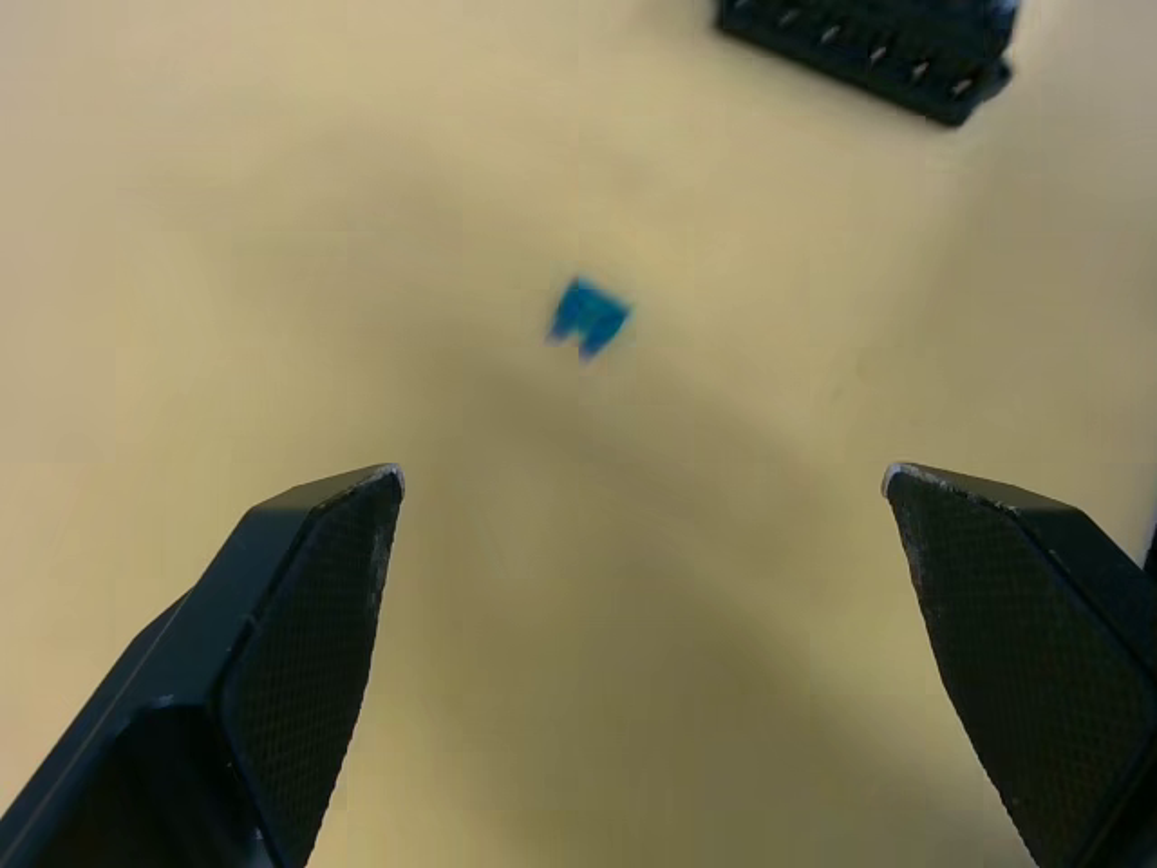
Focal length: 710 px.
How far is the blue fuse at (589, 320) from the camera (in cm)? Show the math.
Physical size ≈ 1.8 cm
Endpoints: (558, 303), (615, 335)
Size in pixels = √((615 - 558)² + (335 - 303)²) = 65 px
Distance = focal length × physical size / size in pixels = 710 × 1.8 / 65 = 19.7 cm
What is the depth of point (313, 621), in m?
0.071
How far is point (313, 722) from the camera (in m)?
0.069
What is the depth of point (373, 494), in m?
0.089
